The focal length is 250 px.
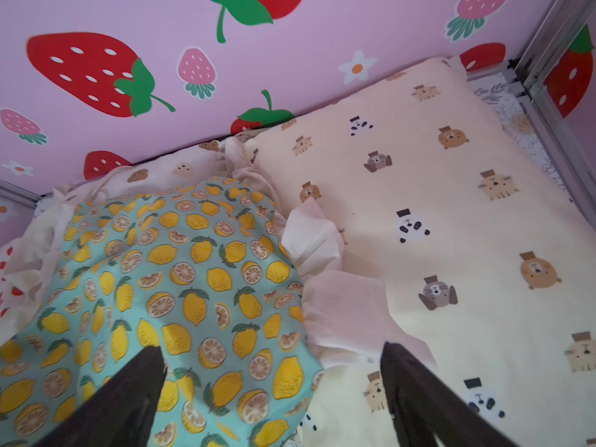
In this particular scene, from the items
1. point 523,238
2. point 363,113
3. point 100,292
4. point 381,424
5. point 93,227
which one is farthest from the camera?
point 363,113

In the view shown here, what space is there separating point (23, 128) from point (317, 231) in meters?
0.667

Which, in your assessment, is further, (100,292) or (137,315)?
(100,292)

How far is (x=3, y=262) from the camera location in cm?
46.9

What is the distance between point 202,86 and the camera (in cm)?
45.6

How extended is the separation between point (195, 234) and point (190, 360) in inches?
3.99

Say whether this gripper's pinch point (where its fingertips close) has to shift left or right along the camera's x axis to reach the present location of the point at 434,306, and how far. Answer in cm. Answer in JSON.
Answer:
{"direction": "right", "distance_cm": 13.6}

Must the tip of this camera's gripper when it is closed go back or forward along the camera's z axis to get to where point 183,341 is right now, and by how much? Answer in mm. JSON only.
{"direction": "forward", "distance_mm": 76}

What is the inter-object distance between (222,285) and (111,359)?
96 mm

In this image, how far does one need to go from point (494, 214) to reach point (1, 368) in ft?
1.561

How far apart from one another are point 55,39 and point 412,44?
55.8cm

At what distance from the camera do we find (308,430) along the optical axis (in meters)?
0.255

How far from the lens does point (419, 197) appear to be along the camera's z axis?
11.53 inches

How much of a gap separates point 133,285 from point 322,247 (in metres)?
0.175

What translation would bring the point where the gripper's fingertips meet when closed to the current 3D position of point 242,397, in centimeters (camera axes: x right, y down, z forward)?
(-2.9, 6.2, 7.6)

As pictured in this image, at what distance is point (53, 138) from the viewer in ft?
1.655

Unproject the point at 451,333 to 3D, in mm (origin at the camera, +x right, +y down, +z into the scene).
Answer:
(137, 92, 244)

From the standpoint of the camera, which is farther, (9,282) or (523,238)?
(9,282)

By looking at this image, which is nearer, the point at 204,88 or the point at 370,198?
the point at 370,198

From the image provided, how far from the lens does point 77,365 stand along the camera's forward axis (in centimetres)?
20.8

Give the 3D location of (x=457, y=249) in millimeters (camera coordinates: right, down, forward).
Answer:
(155, 23, 265)

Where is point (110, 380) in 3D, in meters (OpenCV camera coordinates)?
(-0.057, 0.044, 0.070)

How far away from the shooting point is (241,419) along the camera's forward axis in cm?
16.6

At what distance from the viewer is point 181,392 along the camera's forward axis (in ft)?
0.545

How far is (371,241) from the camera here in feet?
0.941

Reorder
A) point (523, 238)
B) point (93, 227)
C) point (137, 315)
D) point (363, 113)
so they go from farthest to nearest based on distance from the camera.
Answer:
point (363, 113)
point (93, 227)
point (523, 238)
point (137, 315)

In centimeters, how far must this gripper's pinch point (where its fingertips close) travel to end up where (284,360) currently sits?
9.9
